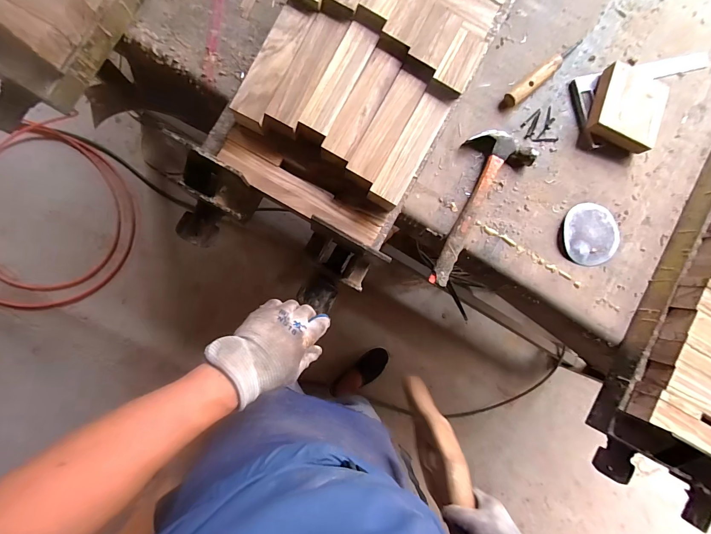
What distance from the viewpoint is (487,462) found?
1363 mm

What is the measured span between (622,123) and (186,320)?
132.7 centimetres

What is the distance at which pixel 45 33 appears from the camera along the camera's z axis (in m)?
0.451

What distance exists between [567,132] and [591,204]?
0.142 meters

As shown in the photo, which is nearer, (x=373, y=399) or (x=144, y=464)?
(x=144, y=464)

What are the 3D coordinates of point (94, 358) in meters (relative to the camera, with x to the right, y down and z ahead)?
(-0.886, 0.310, 1.149)

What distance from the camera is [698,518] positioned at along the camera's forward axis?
61.8 cm

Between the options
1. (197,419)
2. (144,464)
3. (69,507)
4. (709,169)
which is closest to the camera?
(69,507)

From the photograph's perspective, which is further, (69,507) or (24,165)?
(24,165)

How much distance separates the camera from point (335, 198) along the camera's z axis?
0.504 metres

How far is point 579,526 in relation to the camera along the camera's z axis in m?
1.426

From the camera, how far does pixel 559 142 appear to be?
24.49 inches

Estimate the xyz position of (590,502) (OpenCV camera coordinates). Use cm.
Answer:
(98.8, 99.1, 142.5)

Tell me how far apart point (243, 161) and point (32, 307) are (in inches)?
47.70

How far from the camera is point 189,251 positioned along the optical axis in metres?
1.229

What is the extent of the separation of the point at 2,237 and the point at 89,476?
1.373 meters

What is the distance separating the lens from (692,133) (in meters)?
0.641

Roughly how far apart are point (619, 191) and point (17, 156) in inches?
69.32

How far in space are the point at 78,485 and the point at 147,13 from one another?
2.158 feet

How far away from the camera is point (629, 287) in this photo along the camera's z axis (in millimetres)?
648

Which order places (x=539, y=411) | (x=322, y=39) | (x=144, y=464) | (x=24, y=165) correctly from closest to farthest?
(x=144, y=464) → (x=322, y=39) → (x=24, y=165) → (x=539, y=411)

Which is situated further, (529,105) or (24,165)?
(24,165)

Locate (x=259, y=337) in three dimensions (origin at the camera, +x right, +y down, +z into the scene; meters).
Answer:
(-0.118, 0.086, 0.415)
